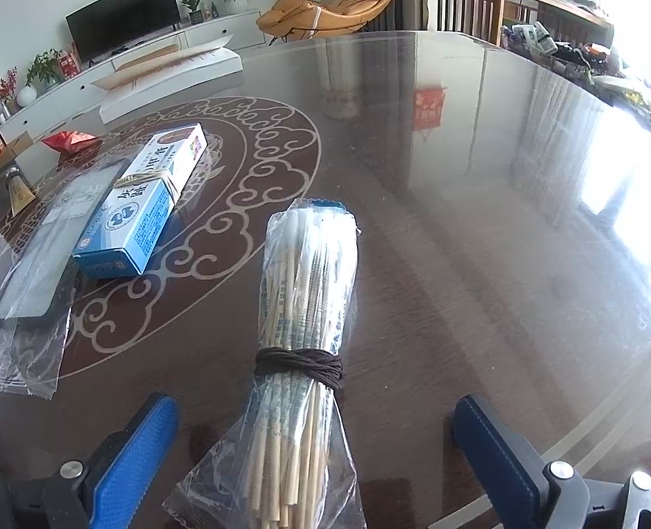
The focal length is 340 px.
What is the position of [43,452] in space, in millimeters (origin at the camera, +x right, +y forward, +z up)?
(-134, 100, -85)

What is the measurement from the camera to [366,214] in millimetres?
182

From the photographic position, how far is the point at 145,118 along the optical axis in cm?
33.5

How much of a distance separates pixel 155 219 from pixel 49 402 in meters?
0.118

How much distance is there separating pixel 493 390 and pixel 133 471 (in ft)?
0.418

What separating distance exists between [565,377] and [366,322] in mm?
93

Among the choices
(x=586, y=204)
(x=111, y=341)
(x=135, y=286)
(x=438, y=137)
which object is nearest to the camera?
(x=111, y=341)

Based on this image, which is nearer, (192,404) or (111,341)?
(192,404)

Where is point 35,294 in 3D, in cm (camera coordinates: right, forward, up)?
(-17.7, 15.2, -1.3)

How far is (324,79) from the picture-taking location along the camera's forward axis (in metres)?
0.342

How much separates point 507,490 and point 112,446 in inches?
4.25

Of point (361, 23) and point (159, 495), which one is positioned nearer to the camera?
point (159, 495)

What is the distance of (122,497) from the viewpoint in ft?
0.199

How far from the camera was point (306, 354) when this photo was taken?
0.324 ft

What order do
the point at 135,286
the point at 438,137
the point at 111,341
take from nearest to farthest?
the point at 111,341
the point at 135,286
the point at 438,137

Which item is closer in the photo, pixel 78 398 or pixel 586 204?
pixel 78 398

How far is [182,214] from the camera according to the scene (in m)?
0.198

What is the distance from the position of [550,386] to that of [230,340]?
5.39 inches

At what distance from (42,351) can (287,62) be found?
441mm

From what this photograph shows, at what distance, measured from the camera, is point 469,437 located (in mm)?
93

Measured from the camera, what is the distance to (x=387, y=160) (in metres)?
0.218

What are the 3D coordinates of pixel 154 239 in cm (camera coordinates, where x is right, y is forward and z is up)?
(-9.7, 17.7, 1.6)

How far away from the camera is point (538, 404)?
0.107 metres
